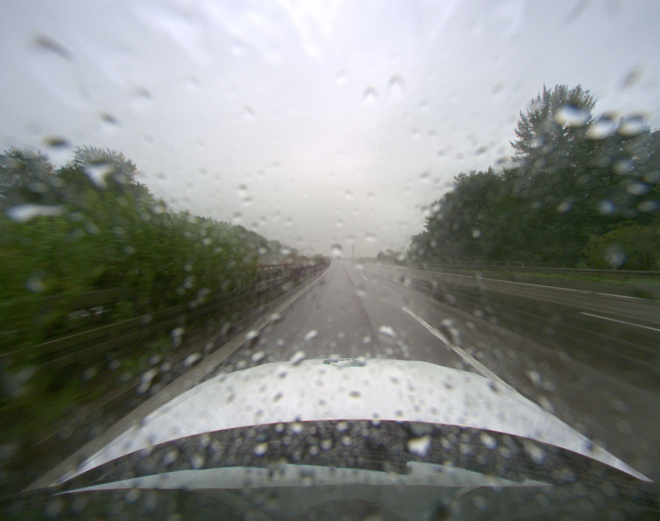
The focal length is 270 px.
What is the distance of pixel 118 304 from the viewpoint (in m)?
3.92

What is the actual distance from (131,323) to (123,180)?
2013mm

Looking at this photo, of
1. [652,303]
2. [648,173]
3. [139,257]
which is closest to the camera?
[139,257]

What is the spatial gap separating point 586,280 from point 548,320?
42.8ft

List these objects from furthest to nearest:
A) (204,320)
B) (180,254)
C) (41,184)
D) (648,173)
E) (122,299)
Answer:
1. (41,184)
2. (648,173)
3. (204,320)
4. (180,254)
5. (122,299)

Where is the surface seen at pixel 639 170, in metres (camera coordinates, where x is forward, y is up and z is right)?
(21.87, 7.70, 26.77)

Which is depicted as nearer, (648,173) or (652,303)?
(652,303)

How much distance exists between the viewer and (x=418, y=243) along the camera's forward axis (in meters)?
55.7

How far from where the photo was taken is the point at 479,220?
37901 mm

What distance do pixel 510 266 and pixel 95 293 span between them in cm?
2618

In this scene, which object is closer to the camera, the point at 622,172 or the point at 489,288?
the point at 489,288

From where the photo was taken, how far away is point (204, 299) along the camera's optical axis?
17.3 ft

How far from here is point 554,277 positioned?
17.0m

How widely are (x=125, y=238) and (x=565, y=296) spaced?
1312 centimetres

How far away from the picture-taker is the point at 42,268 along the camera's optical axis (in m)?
2.72

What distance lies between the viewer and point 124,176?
4.01 m

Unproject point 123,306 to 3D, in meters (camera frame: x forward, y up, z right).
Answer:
(3.74, -0.60, -2.77)

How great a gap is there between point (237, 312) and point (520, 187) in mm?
33051

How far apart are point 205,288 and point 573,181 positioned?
32187 mm

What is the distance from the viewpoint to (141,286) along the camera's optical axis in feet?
13.3

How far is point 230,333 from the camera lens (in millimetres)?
5620

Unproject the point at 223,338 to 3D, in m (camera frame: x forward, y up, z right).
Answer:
(5.38, -1.52, -2.09)

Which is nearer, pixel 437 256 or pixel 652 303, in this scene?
pixel 652 303
